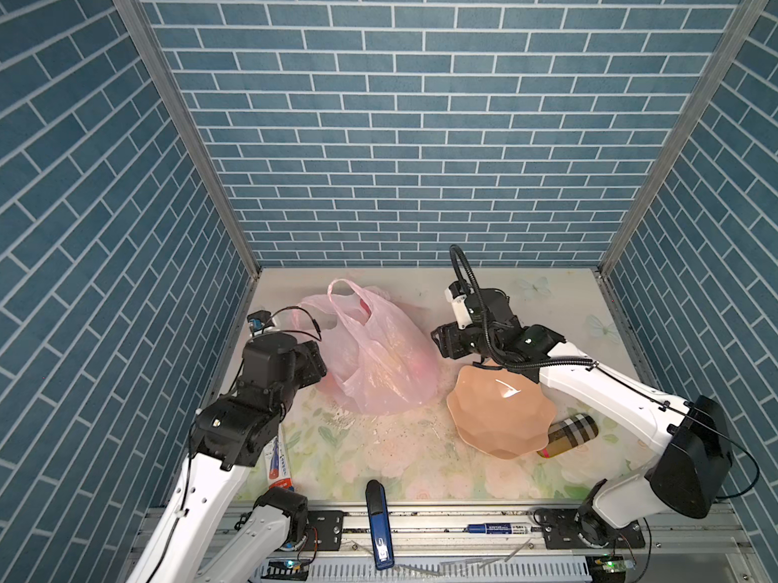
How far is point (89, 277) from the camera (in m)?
0.634
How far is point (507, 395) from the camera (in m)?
0.927
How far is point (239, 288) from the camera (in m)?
1.186
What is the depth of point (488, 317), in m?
0.608
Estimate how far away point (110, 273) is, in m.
0.677
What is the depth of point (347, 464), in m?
0.838
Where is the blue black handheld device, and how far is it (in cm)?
(376, 499), 77.4 cm
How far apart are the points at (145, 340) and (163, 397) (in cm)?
14.2
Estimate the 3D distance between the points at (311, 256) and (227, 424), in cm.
86.2
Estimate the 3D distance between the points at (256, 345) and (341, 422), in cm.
47.7
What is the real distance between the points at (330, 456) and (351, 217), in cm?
66.3
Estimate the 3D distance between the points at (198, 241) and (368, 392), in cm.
59.8
